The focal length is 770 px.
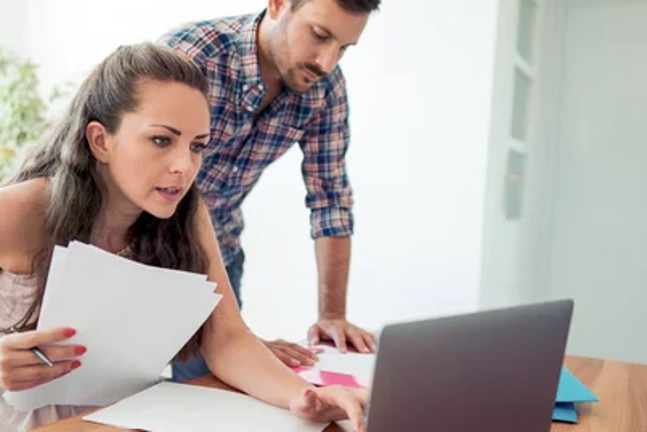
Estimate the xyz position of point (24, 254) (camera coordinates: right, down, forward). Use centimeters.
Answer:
(-44, 6, 109)

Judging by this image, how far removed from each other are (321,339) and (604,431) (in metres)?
0.61

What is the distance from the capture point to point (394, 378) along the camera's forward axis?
604 mm

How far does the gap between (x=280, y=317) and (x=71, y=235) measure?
6.34ft

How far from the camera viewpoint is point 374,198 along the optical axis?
2.85 m

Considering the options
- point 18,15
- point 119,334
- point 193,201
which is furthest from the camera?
point 18,15

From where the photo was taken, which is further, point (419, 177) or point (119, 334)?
point (419, 177)

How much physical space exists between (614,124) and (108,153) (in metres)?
2.96

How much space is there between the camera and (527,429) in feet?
2.60

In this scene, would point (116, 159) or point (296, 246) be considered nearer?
point (116, 159)

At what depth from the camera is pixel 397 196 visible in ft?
9.25

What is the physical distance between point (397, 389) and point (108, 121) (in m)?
0.73

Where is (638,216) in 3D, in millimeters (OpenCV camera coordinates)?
(1409, 3, 3579)

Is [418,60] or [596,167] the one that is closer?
[418,60]

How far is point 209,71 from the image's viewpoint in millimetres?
1627

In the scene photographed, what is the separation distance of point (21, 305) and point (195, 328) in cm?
26

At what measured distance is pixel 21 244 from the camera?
42.8 inches

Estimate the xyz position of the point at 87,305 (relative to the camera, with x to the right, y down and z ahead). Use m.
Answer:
(-0.30, 0.11, 0.94)

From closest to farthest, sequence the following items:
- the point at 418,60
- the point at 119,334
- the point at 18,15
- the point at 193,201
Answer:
the point at 119,334 < the point at 193,201 < the point at 418,60 < the point at 18,15

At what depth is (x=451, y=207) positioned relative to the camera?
2751mm

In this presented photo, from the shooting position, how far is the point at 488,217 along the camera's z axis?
2.77 meters

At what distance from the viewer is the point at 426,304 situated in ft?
9.11

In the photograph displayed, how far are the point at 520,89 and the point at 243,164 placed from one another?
2004 mm
